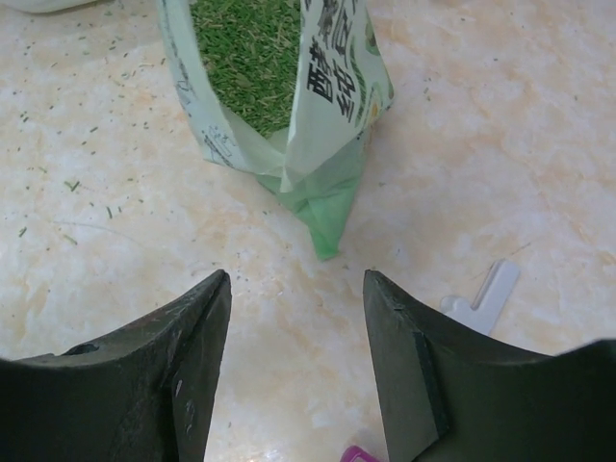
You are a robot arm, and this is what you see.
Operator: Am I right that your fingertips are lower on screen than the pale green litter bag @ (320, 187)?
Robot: Yes.
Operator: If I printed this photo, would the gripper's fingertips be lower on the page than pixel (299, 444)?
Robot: No.
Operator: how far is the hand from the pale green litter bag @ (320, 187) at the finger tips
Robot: 17.6 cm in a straight line.
